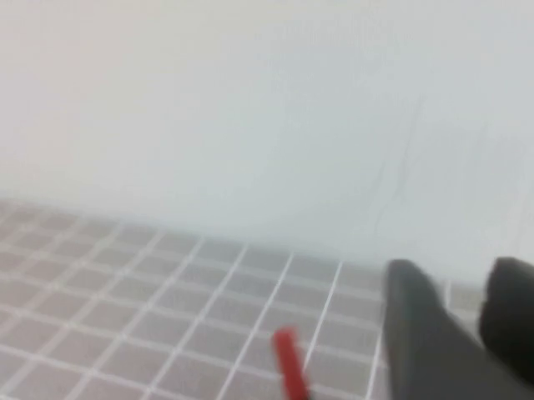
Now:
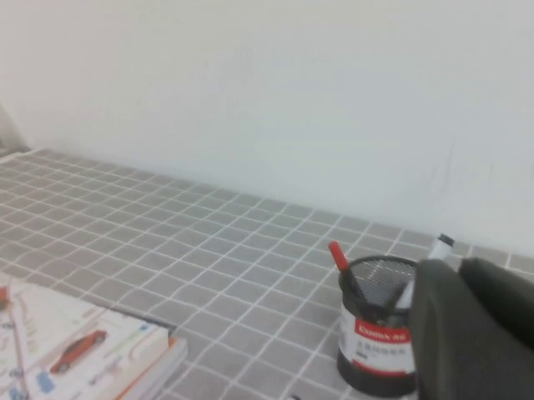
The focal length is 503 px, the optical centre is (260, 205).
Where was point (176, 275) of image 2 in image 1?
out of view
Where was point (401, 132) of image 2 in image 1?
[331, 114]
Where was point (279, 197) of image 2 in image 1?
[152, 224]
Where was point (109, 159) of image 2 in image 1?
out of view
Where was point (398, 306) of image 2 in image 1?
out of view
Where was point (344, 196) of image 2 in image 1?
[249, 217]
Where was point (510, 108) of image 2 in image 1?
[507, 67]
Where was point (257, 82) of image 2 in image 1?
[93, 43]
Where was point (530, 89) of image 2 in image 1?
out of view
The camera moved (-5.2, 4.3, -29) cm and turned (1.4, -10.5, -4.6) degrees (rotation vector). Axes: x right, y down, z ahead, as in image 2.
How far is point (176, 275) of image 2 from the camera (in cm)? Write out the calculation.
In image 1: out of view, so can't triangulate
Depth by eye ≈ 65.7 cm
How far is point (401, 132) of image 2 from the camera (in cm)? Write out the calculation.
In image 1: (331, 114)
Lens distortion: small
With the camera's turn undone = (331, 114) rotated by (-1.4, 10.5, 4.6) degrees = (435, 133)
Parallax in x = 435 - 401 = 34 px
Pixels from centre = 435 - 260 = 175 px
Depth = (focal length * move right - pixels from centre * move ahead) / parallax = (503 * (-5.2) - 175 * (-29)) / 34 = (-2615.6 - (-5075)) / 34 = 2459.4 / 34 = 72.3 cm
